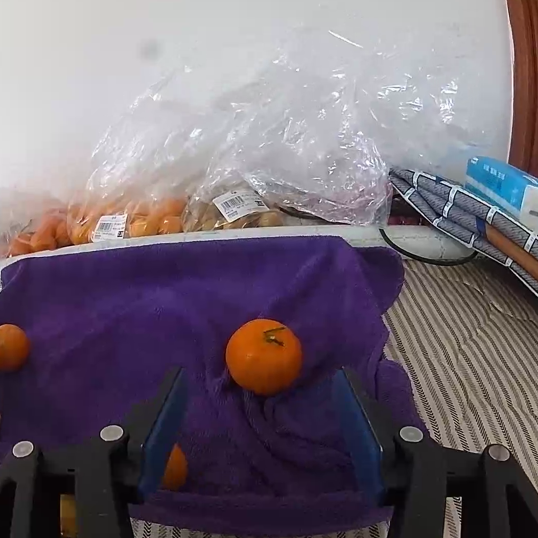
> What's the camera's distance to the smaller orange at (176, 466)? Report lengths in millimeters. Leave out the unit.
120
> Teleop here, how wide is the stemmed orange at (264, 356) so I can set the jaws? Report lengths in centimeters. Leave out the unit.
4.3
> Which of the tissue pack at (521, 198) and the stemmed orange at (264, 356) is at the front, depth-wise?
stemmed orange
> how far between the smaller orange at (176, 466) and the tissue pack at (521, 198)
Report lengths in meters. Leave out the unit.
0.363
